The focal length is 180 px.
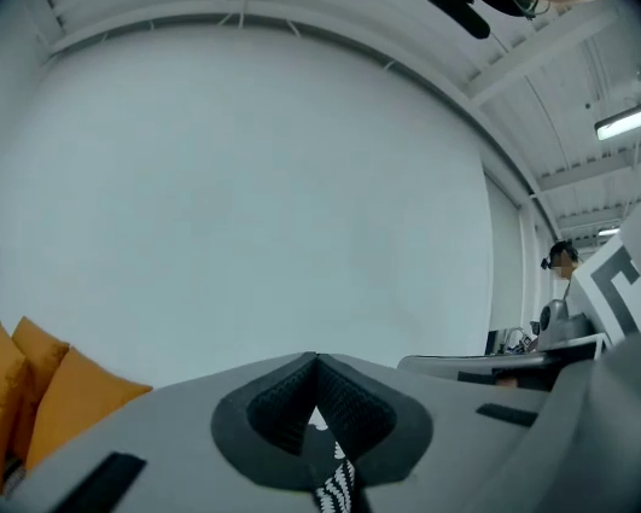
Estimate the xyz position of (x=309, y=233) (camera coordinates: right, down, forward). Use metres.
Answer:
(-0.039, -0.083, 0.650)

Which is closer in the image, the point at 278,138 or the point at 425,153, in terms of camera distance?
the point at 278,138

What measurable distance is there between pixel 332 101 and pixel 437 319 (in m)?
1.218

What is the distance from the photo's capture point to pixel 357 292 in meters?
0.680

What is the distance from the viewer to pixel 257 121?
0.642 meters

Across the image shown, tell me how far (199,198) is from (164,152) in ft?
0.880

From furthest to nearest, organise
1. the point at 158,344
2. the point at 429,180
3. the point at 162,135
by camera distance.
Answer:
the point at 429,180
the point at 162,135
the point at 158,344

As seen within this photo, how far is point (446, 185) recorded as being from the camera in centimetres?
94.4

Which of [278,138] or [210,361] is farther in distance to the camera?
[278,138]

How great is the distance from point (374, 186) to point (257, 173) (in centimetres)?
49.5

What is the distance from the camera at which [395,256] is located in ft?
2.470

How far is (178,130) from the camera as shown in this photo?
1.745ft

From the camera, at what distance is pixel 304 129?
70.3cm

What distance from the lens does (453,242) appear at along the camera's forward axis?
89.7 centimetres

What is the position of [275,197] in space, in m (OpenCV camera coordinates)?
(-0.159, -0.214, 0.628)

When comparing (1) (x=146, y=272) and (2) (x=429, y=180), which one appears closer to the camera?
(1) (x=146, y=272)

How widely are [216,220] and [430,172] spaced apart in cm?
110.6

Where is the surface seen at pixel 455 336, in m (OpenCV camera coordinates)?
(0.764, 0.440, 0.842)

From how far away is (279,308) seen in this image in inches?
22.92

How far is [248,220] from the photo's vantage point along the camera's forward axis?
58.8cm

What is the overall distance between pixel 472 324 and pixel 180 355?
1.473 m

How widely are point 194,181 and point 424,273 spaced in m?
1.026

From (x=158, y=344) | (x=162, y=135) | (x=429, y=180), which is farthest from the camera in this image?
(x=429, y=180)
